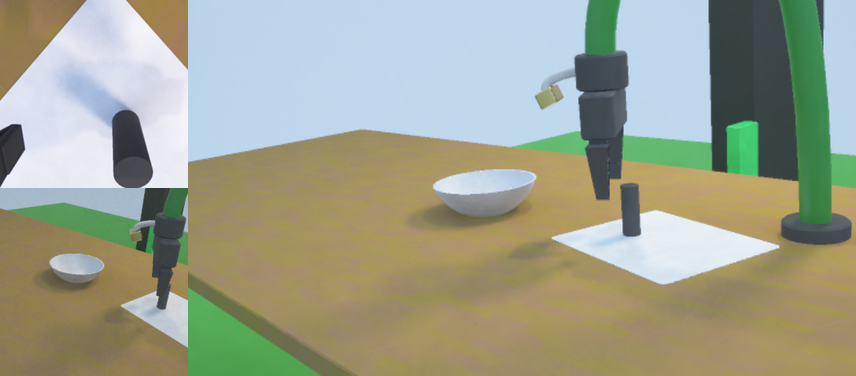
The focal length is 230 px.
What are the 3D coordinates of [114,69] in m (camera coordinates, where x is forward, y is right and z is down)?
(0.199, 0.017, -0.021)

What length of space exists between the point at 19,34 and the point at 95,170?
0.15m

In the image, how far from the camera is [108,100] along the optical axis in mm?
209

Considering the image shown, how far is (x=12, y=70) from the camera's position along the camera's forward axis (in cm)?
20.7

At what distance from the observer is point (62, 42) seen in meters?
0.20

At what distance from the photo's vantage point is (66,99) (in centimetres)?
21.2

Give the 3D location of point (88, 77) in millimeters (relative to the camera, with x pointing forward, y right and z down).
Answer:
(203, -5, -14)

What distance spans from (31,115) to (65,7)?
10.0 centimetres

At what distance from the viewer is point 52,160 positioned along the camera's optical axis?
0.23 m

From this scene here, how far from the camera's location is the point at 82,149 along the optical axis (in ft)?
0.75

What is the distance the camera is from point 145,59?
0.639ft

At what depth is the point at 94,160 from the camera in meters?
0.23

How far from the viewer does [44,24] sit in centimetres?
19.2

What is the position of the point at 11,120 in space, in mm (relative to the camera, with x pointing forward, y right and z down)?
(222, -77, 25)
